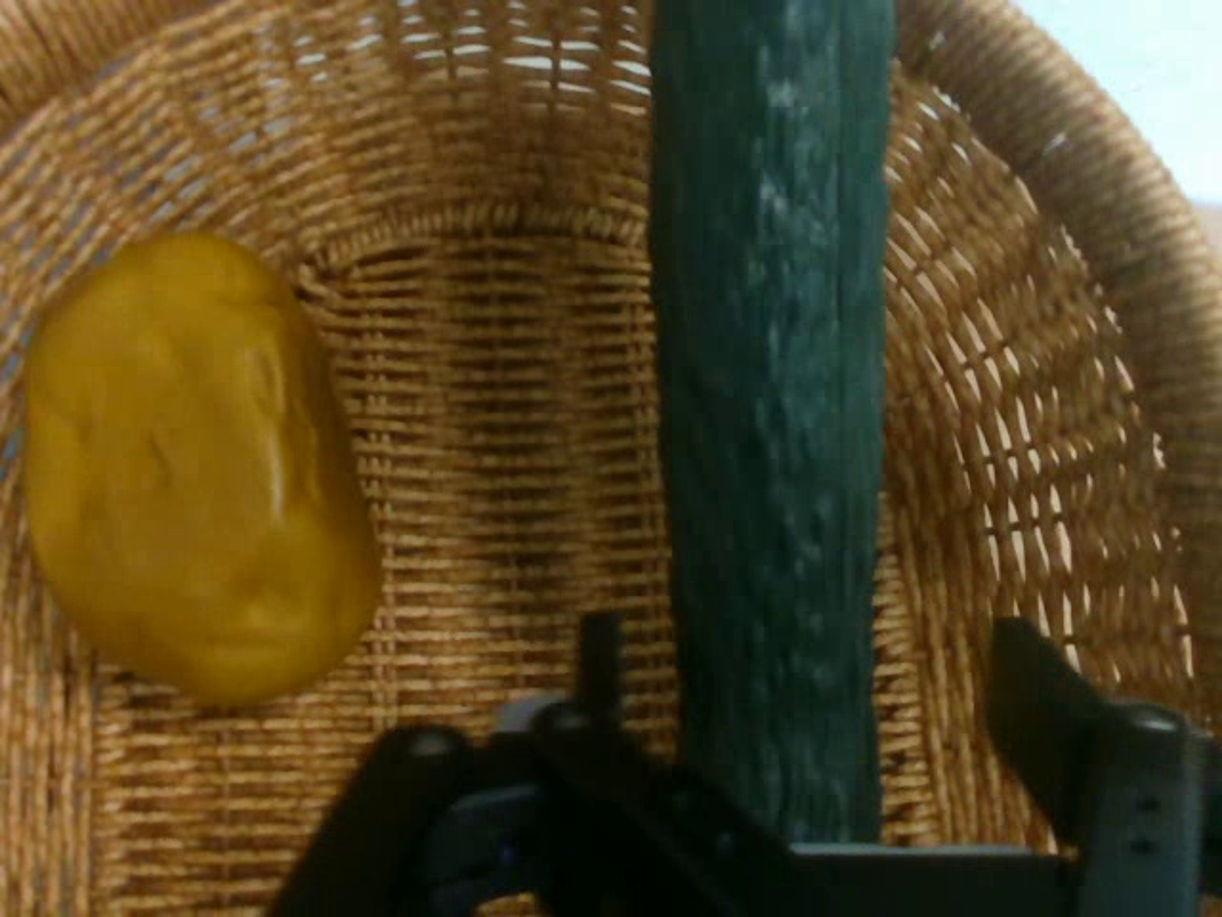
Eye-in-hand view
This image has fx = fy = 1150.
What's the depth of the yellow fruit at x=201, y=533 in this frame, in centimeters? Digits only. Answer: 20.4
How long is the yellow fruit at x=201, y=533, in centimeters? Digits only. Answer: 8.7
